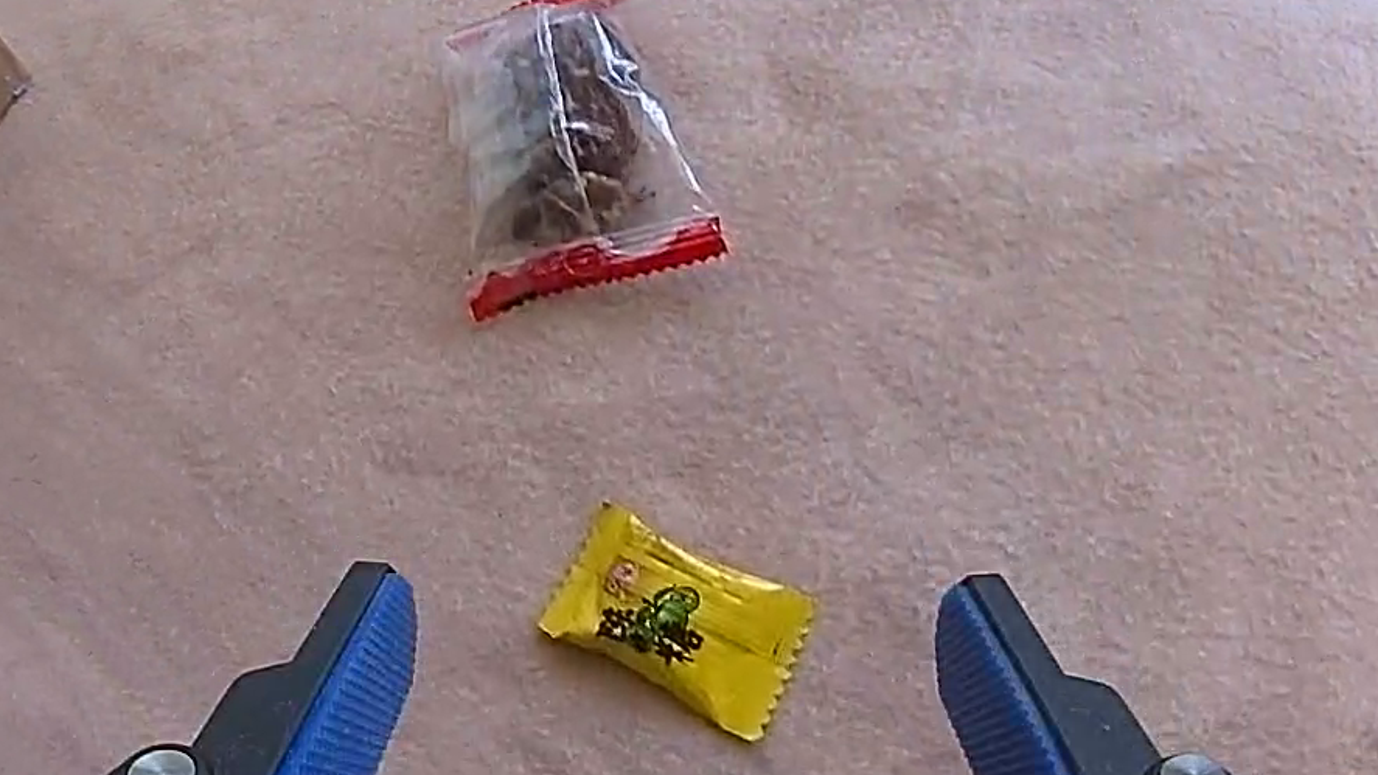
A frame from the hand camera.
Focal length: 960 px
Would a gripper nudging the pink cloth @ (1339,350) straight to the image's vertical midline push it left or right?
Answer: left
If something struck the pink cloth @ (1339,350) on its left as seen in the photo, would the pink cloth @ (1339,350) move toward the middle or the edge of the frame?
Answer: the edge
